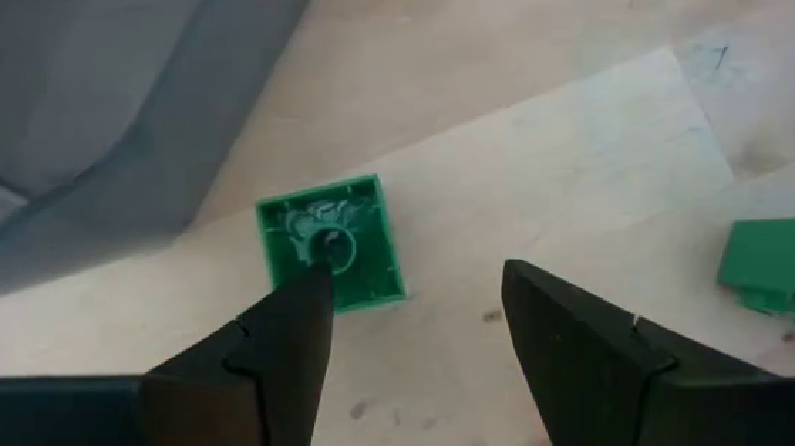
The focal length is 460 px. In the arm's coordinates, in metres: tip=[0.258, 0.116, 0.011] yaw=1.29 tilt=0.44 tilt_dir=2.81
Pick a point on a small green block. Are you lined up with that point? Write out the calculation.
Small green block: at (330, 243)
Where the gripper would land: (407, 270)
Error right in the image ≈ -0.020 m
Error up in the image ≈ 0.008 m
Image right, in the arm's axes = (cos(yaw), sin(yaw)) = (cos(1.29), sin(1.29)) = (0.277, 0.961)
Image up, in the arm's axes = (-sin(yaw), cos(yaw)) = (-0.961, 0.277)
Move = error right × image right + error up × image up = -0.020 × (0.277, 0.961) + 0.008 × (-0.961, 0.277) = (-0.013, -0.017) m
Target = tip + move = (0.258, 0.116) + (-0.013, -0.017) = (0.245, 0.099) m
Distance to move = √((-0.013)² + (-0.017)²) = 0.021 m
Lined up (within 0.02 m)? 0.021 ≥ 0.02, so no
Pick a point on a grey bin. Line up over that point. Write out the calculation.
Grey bin: at (83, 63)
Where the gripper would land: (407, 270)
Error right in the image ≈ -0.095 m
Error up in the image ≈ 0.061 m
Image right, in the arm's axes = (cos(yaw), sin(yaw)) = (cos(1.29), sin(1.29)) = (0.277, 0.961)
Image up, in the arm's axes = (-sin(yaw), cos(yaw)) = (-0.961, 0.277)
Move = error right × image right + error up × image up = -0.095 × (0.277, 0.961) + 0.061 × (-0.961, 0.277) = (-0.085, -0.074) m
Target = tip + move = (0.258, 0.116) + (-0.085, -0.074) = (0.173, 0.042) m
Distance to move = √((-0.085)² + (-0.074)²) = 0.113 m
Lined up before moving (within 0.02 m)? 0.113 ≥ 0.02, so no
